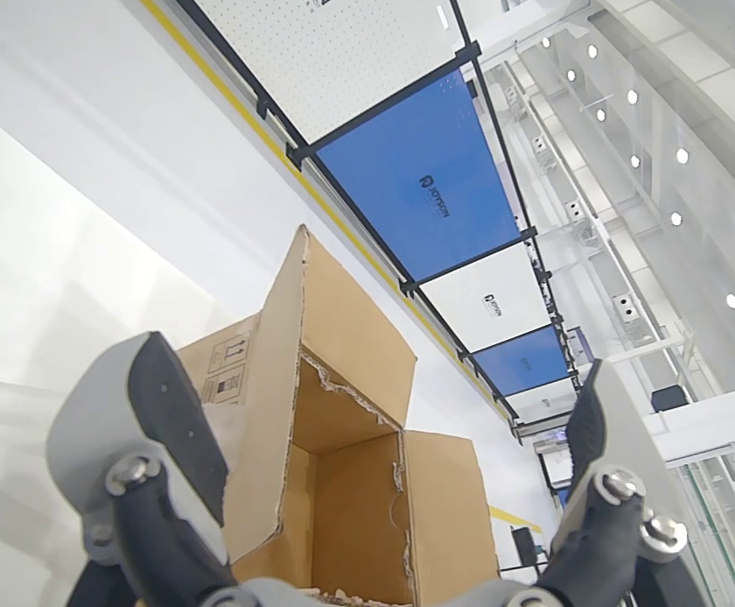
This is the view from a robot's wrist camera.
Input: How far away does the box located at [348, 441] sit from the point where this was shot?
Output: Approx. 0.604 m
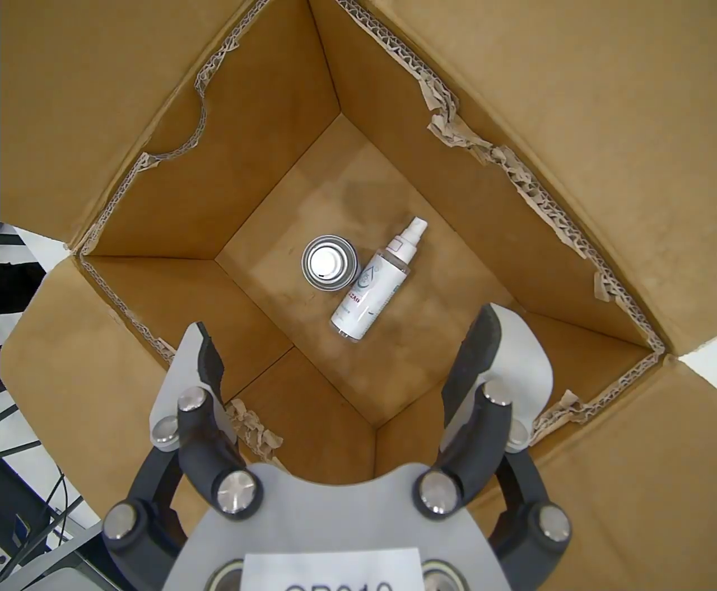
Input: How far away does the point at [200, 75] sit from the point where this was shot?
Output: Approx. 0.154 m
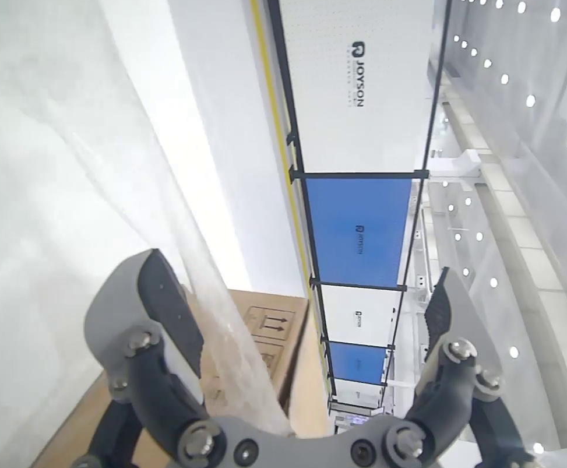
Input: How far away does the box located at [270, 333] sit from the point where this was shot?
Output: Approx. 0.250 m
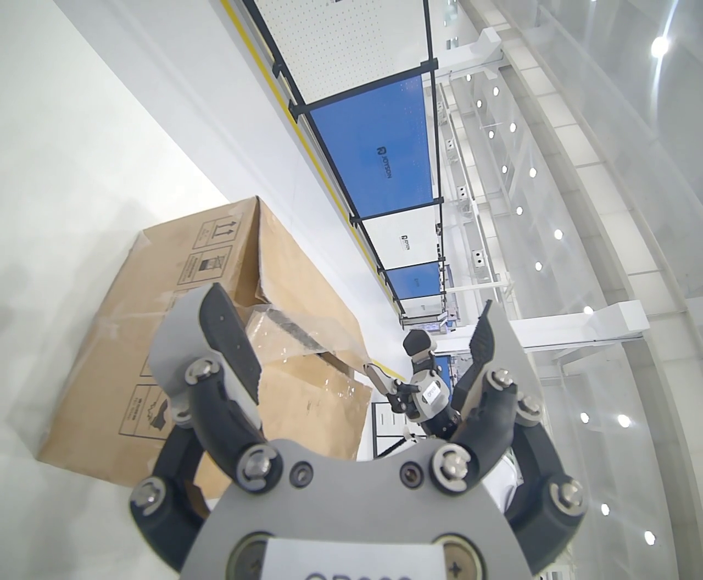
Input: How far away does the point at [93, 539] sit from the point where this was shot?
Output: Approx. 0.204 m
